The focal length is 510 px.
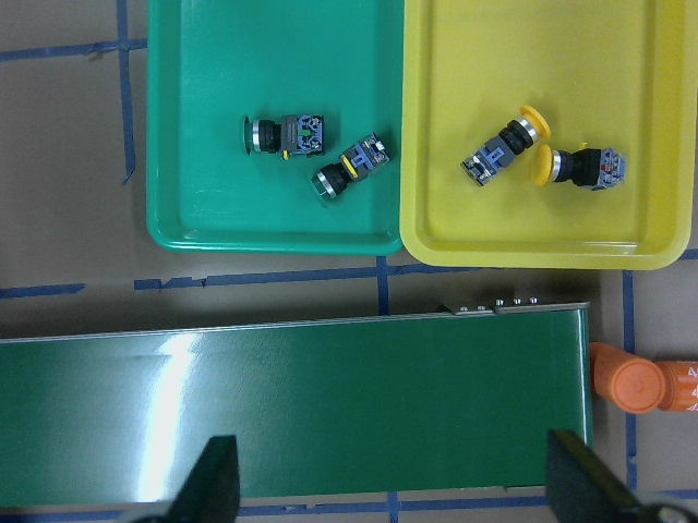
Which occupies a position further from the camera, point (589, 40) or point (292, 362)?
point (589, 40)

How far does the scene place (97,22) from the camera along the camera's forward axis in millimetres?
500

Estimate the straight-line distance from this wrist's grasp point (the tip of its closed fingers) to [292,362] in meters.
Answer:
0.28

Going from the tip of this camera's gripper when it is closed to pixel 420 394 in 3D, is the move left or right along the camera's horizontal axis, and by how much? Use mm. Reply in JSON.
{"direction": "right", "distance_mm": 47}

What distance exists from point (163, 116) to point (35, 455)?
0.33m

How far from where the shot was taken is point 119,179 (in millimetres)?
508

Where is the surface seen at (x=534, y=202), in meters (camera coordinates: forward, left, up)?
(0.491, -0.178, 0.058)

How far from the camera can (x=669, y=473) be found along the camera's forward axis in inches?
19.63

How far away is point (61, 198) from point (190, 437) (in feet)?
0.90

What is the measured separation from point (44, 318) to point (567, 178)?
533 millimetres

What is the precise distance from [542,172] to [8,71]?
53.4 centimetres

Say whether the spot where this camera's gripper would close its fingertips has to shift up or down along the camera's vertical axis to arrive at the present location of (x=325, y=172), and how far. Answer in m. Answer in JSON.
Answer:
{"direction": "up", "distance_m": 0.139}

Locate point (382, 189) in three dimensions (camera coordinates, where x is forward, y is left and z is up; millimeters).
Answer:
(494, -30, 71)

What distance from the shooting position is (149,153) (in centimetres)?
48.1

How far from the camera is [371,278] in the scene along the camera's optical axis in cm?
50.2

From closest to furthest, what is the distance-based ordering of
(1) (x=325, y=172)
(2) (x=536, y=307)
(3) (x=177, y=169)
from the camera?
(2) (x=536, y=307), (1) (x=325, y=172), (3) (x=177, y=169)

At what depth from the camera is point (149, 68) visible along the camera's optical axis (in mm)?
479

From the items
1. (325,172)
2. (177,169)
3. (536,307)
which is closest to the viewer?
(536,307)

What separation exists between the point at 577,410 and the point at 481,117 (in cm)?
28.0

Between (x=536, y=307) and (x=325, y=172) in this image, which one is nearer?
(x=536, y=307)

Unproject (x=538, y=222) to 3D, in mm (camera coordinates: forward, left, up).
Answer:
(492, -181, 38)

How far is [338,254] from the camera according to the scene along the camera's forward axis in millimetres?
478

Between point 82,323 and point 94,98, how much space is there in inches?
8.92

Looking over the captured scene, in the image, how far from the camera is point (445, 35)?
0.48 m

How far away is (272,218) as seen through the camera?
1.642 ft

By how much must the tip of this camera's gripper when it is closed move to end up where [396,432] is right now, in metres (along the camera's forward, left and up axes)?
(0.275, -0.027, -0.089)
